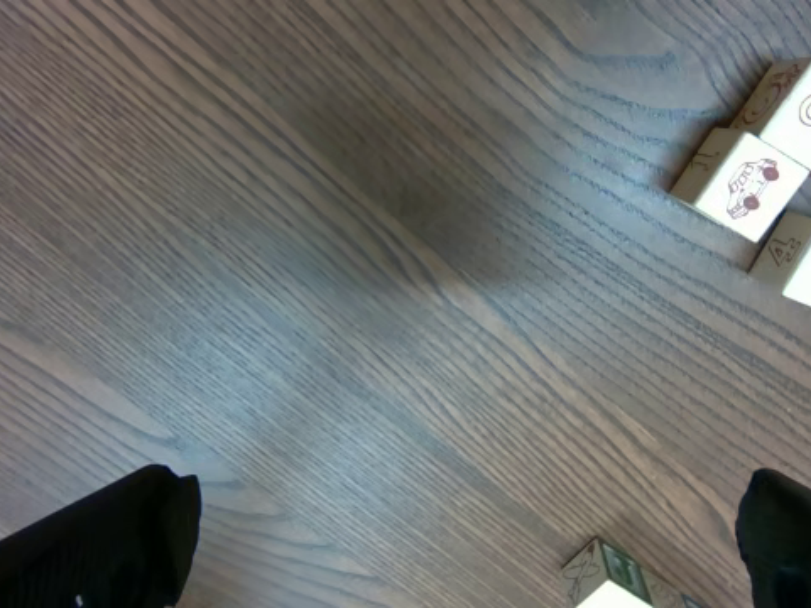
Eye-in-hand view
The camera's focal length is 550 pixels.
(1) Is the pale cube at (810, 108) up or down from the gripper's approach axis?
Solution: up
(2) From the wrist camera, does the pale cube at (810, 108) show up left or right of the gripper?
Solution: right
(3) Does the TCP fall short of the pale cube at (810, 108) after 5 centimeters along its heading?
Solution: yes
